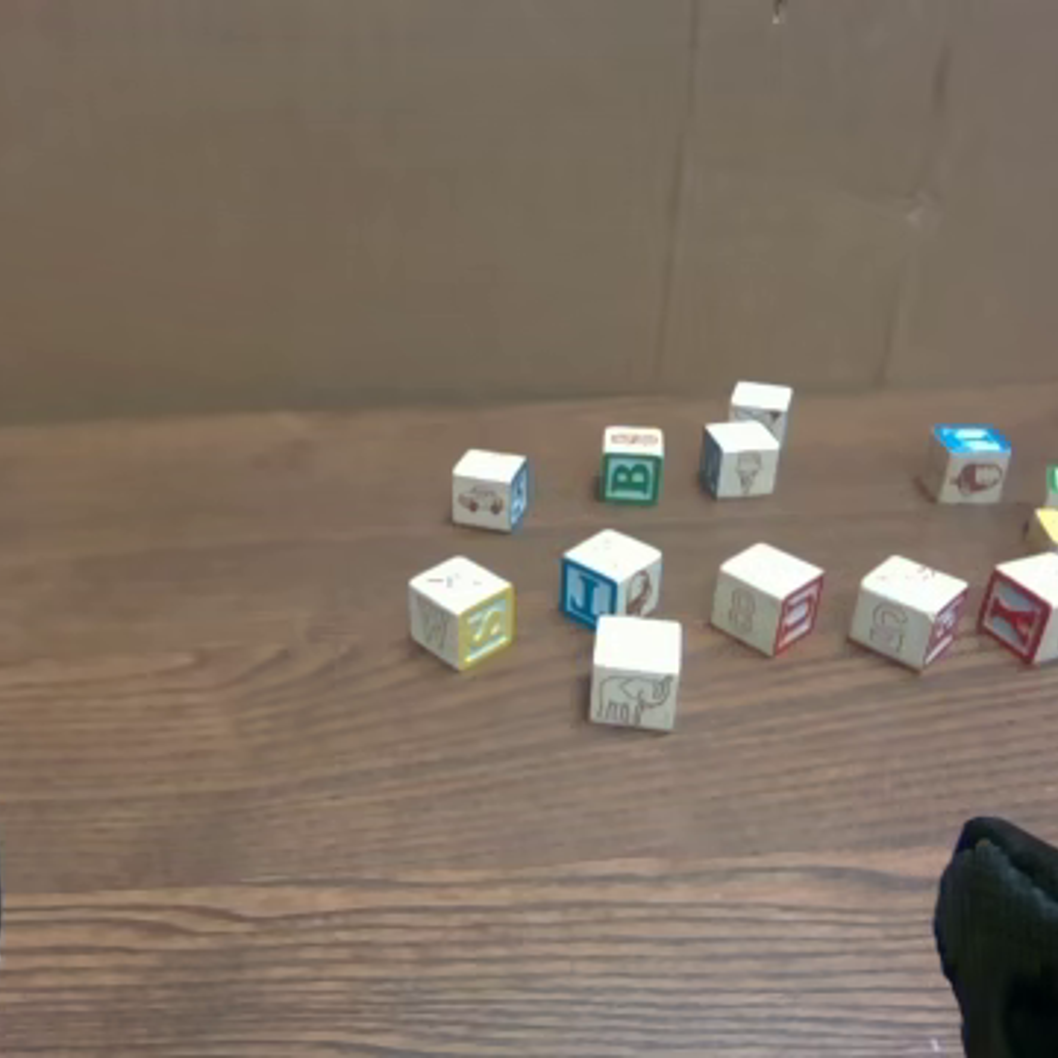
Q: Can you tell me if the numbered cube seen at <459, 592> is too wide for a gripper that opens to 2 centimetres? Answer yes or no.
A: yes
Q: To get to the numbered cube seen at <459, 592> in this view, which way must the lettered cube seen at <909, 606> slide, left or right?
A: left
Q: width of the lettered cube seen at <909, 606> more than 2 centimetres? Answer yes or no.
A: yes
